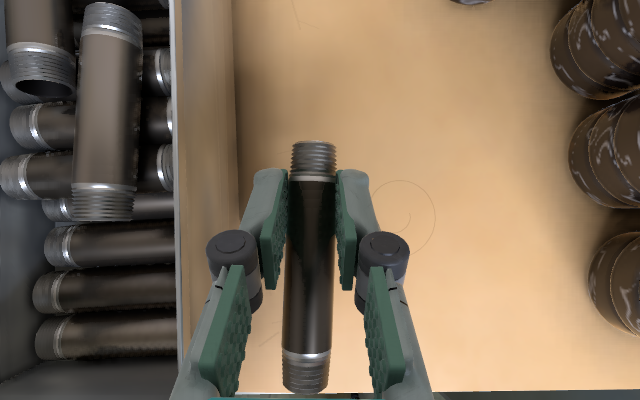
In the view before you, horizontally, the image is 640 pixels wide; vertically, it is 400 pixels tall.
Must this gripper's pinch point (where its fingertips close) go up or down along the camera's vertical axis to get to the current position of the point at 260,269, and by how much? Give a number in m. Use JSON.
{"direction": "down", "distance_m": 0.019}

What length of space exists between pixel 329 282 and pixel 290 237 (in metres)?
0.024

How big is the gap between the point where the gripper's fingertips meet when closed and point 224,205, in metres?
0.077

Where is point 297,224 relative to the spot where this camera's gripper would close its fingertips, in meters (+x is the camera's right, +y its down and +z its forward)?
(-0.005, 0.004, 0.002)

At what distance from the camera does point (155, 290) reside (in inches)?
7.74

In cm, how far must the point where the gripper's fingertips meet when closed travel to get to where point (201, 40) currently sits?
10.5

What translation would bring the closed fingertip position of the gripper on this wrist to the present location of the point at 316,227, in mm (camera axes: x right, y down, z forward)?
(2, 5, 1)

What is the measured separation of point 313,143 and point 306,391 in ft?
0.323

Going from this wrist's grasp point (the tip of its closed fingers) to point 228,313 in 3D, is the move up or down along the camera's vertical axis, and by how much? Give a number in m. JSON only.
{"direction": "down", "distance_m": 0.022}

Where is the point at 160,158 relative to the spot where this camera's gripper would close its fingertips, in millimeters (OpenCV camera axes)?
(-80, -27, 44)

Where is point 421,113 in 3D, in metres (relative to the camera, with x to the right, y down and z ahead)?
(0.069, -0.059, 0.235)

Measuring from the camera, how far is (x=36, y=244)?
21.1 cm

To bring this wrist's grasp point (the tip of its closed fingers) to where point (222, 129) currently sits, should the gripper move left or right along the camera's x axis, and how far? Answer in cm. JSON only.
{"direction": "left", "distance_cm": 5.3}

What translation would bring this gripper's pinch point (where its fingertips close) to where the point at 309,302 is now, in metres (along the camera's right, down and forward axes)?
(-0.001, 0.035, -0.001)

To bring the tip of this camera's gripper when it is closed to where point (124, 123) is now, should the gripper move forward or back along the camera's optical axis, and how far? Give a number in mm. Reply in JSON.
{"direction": "forward", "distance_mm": 24}

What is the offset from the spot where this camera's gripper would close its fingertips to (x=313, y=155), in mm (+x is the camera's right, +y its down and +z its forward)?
(1, -23, 3)

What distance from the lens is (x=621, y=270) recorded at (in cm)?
20.2

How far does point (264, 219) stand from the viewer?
0.113 metres

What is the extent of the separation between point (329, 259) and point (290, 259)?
1.6cm

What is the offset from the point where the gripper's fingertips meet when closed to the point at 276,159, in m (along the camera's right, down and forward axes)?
(-0.026, -0.033, 0.097)
